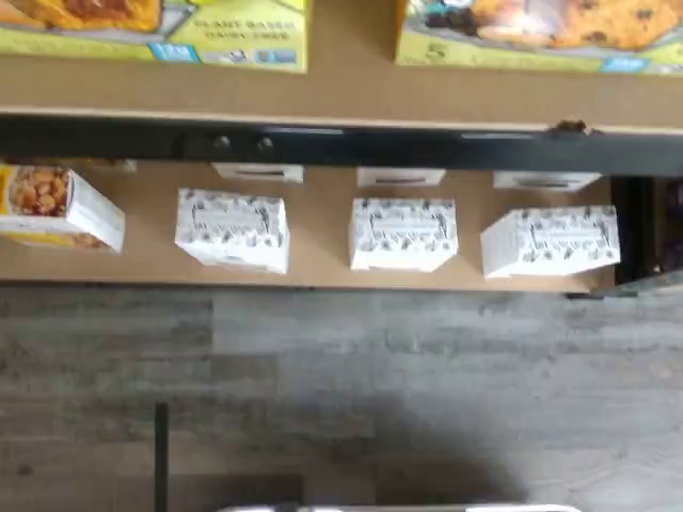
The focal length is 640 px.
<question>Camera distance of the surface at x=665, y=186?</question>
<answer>Roughly 0.944m</answer>
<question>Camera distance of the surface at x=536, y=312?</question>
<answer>Roughly 1.017m</answer>
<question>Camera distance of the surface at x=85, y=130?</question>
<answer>Roughly 0.310m</answer>
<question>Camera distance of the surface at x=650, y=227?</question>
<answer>Roughly 0.936m</answer>
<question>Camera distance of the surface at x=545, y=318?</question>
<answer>Roughly 1.016m</answer>
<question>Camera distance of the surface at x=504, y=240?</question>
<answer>Roughly 0.831m</answer>
